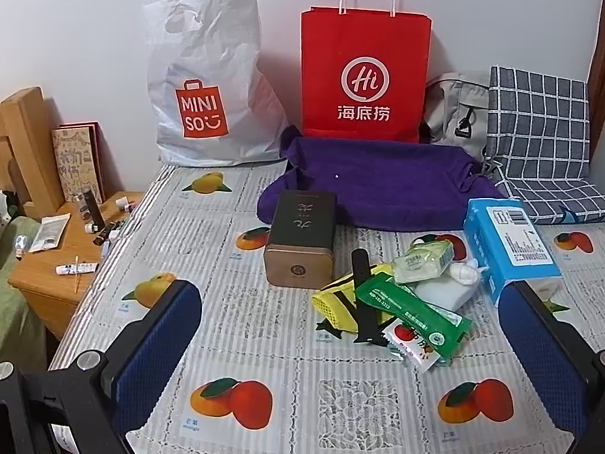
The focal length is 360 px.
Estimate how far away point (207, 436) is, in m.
0.252
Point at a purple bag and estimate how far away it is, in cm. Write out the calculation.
Pixel: (386, 185)
Opposite edges: (280, 175), (498, 189)
Size in the image = √((498 - 280)² + (189 - 175)²) = 218 px
Real size ≈ 35.9 cm
Distance = focal length × real size / size in the image = 360 × 35.9 / 218 = 59.3 cm
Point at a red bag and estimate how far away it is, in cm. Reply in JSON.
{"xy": [364, 81], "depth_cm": 62.2}
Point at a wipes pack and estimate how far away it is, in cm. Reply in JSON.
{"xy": [418, 310], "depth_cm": 36.1}
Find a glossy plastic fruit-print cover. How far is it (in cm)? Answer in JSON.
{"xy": [357, 405], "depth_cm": 30.0}
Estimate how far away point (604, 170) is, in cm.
75.8
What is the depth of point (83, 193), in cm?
65.0
